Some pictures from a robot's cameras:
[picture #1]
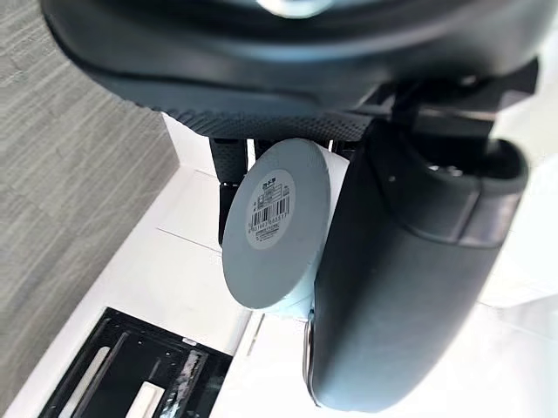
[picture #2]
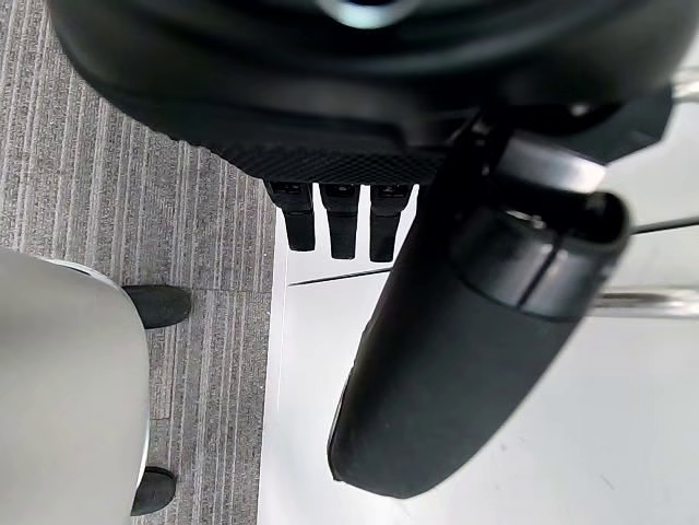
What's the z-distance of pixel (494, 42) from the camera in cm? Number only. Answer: 3.8
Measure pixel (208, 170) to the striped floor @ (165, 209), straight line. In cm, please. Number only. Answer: 10.1
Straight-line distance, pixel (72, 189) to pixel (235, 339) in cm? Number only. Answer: 34.0
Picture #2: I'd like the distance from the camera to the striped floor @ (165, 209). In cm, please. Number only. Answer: 55.0
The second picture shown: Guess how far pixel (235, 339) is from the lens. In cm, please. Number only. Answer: 59.5
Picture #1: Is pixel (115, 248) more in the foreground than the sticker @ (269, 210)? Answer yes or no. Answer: no
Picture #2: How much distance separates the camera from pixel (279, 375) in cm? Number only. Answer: 53.6
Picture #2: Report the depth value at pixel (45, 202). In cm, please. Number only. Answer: 47.9
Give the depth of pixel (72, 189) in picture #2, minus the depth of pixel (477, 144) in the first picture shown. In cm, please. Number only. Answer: 45.0
